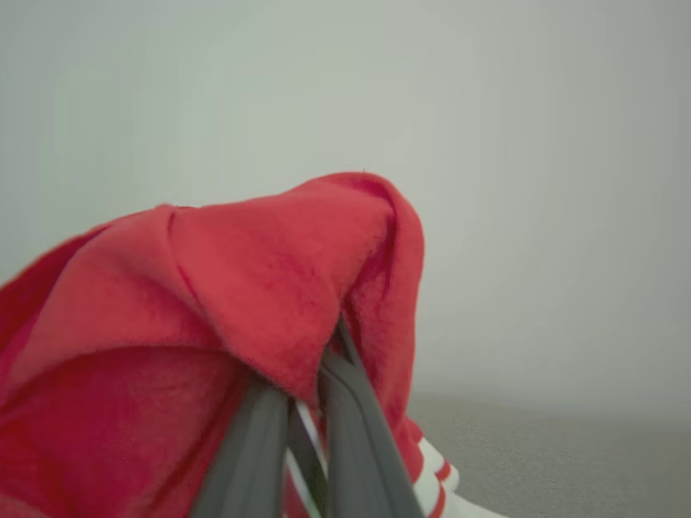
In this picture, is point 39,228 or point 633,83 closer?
point 633,83

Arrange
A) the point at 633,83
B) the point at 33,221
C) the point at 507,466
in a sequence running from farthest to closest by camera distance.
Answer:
1. the point at 33,221
2. the point at 633,83
3. the point at 507,466

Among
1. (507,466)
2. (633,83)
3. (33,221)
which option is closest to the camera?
(507,466)

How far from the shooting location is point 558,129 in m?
0.475

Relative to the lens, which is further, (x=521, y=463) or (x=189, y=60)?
(x=189, y=60)

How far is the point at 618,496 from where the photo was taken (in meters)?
0.323

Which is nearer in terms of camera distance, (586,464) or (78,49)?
(586,464)

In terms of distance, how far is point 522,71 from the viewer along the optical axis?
46.1cm

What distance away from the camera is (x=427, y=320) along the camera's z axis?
1.792 feet

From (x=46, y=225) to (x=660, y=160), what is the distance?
35.71 inches

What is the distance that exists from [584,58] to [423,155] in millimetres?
216

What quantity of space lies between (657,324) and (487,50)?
460mm

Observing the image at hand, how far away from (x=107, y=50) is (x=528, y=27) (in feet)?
1.805

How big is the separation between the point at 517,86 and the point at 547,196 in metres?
0.145

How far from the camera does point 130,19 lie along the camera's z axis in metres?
0.461

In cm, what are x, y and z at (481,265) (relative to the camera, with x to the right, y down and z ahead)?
(19.4, 0.9, 52.4)

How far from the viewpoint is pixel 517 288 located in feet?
1.741

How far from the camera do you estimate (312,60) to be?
467 mm

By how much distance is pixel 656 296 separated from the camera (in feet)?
1.713

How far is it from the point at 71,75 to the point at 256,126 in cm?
28.4

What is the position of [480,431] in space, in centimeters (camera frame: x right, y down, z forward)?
(15.7, 20.1, 40.4)

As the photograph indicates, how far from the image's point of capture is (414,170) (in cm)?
49.6

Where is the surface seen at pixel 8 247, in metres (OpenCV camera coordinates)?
(-0.588, -0.022, 0.550)
